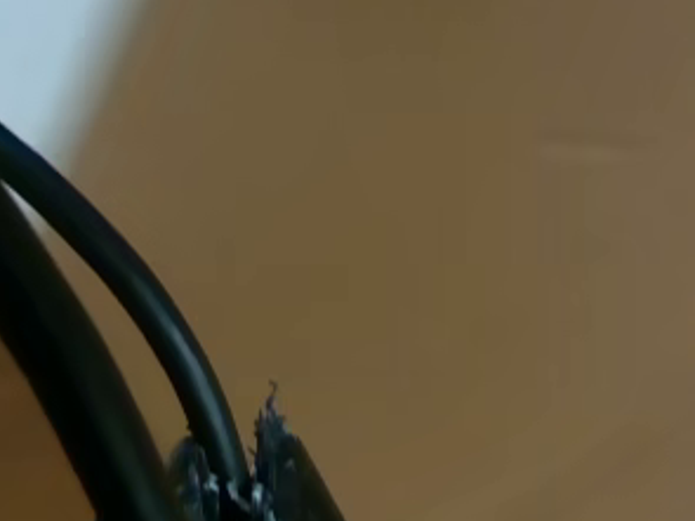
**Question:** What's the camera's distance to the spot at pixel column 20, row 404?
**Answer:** 53.5 centimeters

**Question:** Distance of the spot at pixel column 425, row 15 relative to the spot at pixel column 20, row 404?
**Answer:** 38.7 centimeters

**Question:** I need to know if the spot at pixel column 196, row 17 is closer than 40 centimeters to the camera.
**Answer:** No

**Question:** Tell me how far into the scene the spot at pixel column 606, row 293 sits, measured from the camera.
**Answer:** 42.8 centimeters

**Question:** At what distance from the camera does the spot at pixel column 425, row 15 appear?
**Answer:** 44.8 centimeters

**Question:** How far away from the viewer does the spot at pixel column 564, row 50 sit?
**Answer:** 41.6 centimeters

